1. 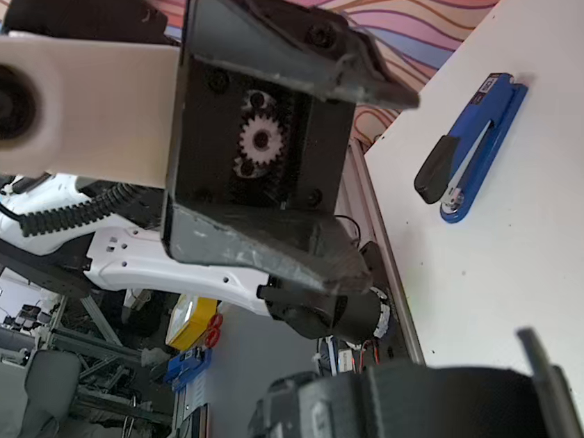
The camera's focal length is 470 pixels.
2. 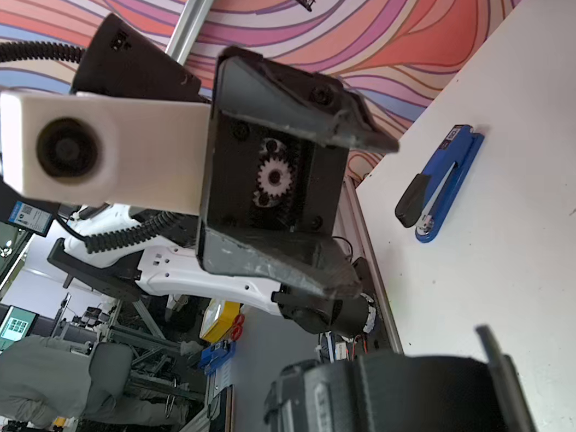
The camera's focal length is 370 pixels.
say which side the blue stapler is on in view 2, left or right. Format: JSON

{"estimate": "right"}

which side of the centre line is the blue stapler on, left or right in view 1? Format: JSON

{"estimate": "right"}

